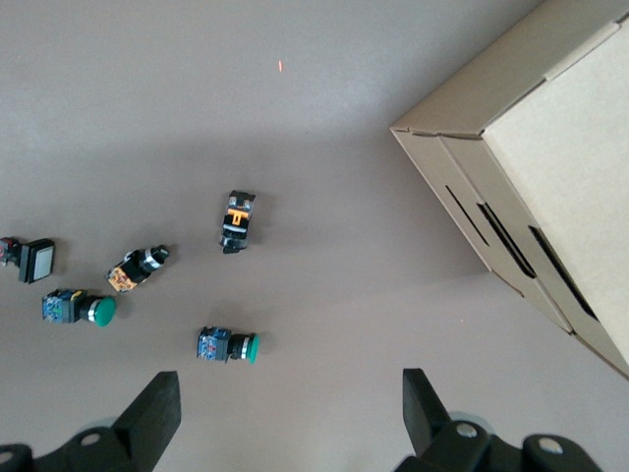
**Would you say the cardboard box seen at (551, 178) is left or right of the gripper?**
Right.

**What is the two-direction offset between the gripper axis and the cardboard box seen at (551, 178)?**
6.0 in to the right, 3.4 in up.

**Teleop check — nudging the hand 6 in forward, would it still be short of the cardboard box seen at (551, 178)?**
Nope.

